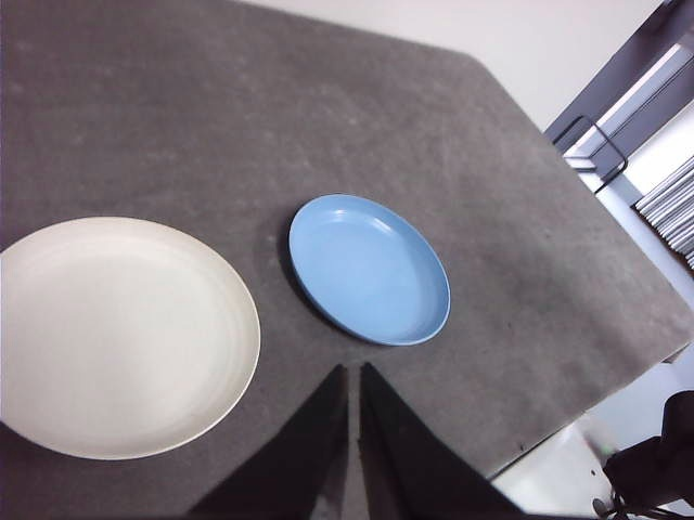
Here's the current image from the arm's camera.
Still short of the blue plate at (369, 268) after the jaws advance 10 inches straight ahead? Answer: yes
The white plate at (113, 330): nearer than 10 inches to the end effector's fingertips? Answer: no
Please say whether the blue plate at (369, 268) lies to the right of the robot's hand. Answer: yes
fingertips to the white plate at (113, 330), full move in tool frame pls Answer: left: 7.4 inches / down: 4.5 inches / forward: 9.3 inches
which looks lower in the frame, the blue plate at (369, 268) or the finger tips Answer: the finger tips
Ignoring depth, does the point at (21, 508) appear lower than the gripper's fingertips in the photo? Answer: yes
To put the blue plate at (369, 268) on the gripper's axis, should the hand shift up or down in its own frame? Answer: down
